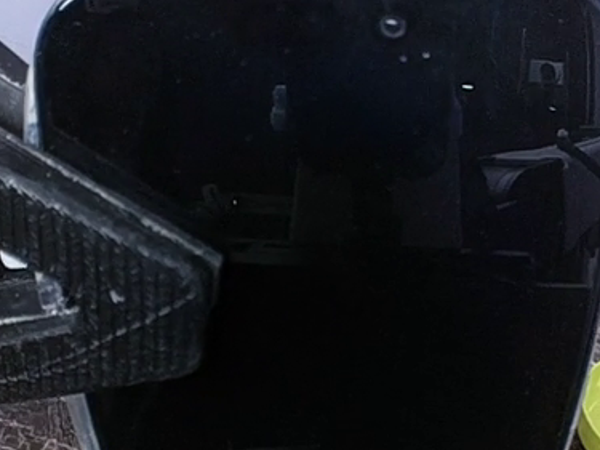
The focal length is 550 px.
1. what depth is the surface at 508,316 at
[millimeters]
64 millimeters
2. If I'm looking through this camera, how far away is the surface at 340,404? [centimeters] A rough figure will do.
7 centimeters
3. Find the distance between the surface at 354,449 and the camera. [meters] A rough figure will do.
0.07 meters
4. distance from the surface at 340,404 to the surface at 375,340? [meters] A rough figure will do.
0.01 meters
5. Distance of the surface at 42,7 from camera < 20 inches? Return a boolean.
false
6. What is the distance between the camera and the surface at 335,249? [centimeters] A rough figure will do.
6 centimeters
